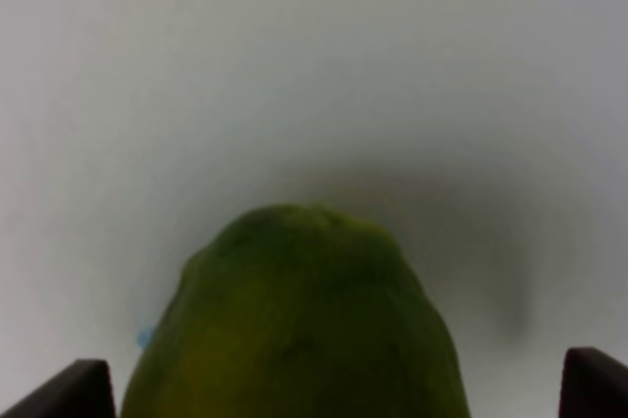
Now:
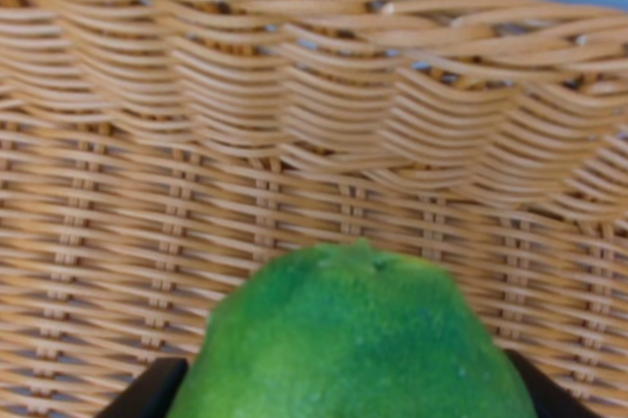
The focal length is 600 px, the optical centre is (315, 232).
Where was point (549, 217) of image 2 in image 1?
out of view
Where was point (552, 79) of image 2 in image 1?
out of view
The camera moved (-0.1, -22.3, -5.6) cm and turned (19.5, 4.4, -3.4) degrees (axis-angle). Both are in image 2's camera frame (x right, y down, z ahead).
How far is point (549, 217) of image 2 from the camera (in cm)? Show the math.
Same point in image 1: out of view, so can't triangulate
Estimated depth ~ 18.2 cm
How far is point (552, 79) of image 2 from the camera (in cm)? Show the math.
Same point in image 1: out of view, so can't triangulate
Estimated depth ~ 13.7 cm
